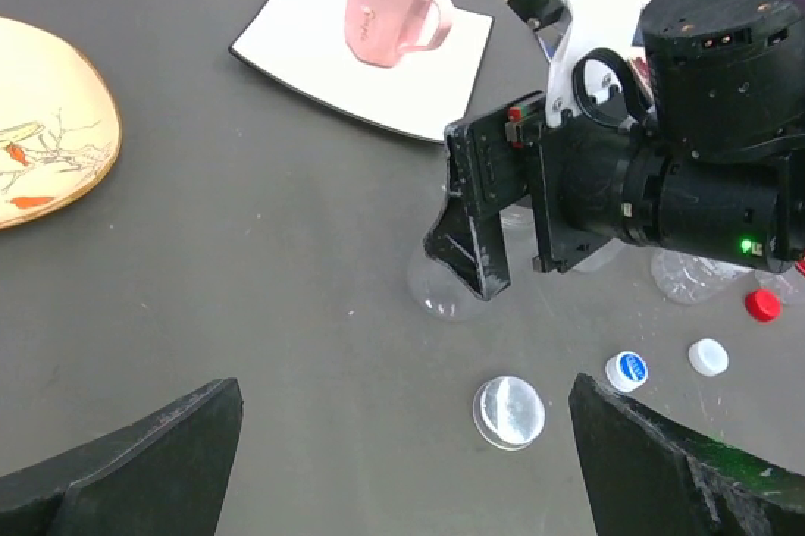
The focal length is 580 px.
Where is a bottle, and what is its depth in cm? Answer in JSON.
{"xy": [688, 279], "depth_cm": 50.8}
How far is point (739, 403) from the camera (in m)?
0.50
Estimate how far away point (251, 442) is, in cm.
37.0
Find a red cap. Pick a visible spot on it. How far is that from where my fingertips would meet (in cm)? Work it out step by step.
Where the fingertips would meet: at (403, 390), depth ≈ 14.9 cm
Red cap: at (763, 304), depth ≈ 55.1 cm
Ahead = object depth − fingertip depth = 55.1 − 14.9 = 40.2 cm
Right of the fingertips ≈ 35.1 cm
Down from the fingertips ≈ -3.1 cm
Distance = √(ahead² + right² + down²) = √(40.2² + 35.1² + (-3.1)²) = 53.5 cm
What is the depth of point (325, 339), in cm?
41.7
